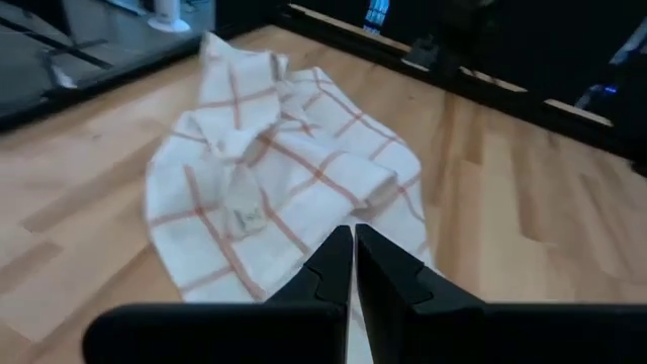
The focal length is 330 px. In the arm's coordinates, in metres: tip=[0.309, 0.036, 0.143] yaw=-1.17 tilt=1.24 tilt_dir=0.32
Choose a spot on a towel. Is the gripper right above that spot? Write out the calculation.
Towel: at (273, 173)
Spot straight below the gripper: below the picture
Offset right in the picture ≈ -0.036 m
Offset up in the picture ≈ 0.198 m
Picture right, in the arm's axes = (cos(yaw), sin(yaw)) = (cos(-1.17), sin(-1.17)) = (0.390, -0.921)
Picture up, in the arm's axes = (-sin(yaw), cos(yaw)) = (0.921, 0.390)
Move = offset right × picture right + offset up × picture up = -0.036 × (0.390, -0.921) + 0.198 × (0.921, 0.390) = (0.168, 0.110) m
Target = tip + move = (0.309, 0.036) + (0.168, 0.110) = (0.477, 0.146) m
Distance to move = √(0.168² + 0.110²) = 0.201 m
Lined up (within 0.02 m)? 0.201 ≥ 0.02, so no
